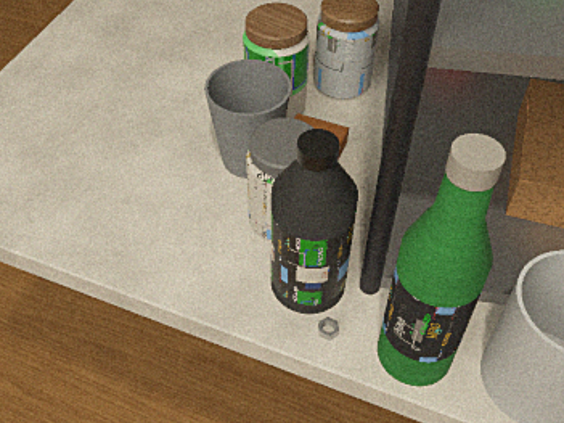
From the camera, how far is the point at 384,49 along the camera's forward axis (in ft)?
2.741

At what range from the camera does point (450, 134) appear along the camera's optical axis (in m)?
0.719

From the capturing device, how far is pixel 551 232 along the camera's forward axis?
63.9 cm

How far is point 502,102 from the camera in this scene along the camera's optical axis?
752 millimetres

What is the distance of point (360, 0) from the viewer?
71.9cm

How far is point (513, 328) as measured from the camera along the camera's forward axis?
49.2cm

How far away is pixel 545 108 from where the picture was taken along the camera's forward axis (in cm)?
67.4

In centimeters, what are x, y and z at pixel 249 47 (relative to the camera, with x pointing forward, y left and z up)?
(68.3, 3.2, 16.2)

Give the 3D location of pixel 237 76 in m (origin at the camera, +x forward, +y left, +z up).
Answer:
(0.675, 0.044, 0.132)

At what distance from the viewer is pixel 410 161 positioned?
0.694 meters

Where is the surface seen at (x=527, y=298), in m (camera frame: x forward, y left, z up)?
(0.548, -0.188, -0.066)

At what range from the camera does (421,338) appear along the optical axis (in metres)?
0.503
